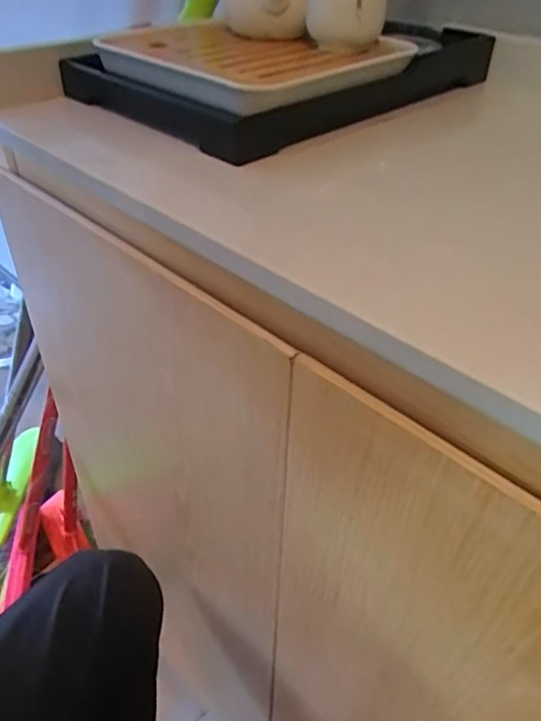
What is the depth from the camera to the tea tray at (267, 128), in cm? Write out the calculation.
Edge pixels: (63, 92), (495, 45)
Real size across the view ~ 38.6 cm
Apparent size = sqrt((495 - 63)**2 + (92 - 45)**2) = 435 px
Focal length ~ 580 px
Distance = focal length * real size / apparent size = 580 * 38.6 / 435 = 51.5 cm
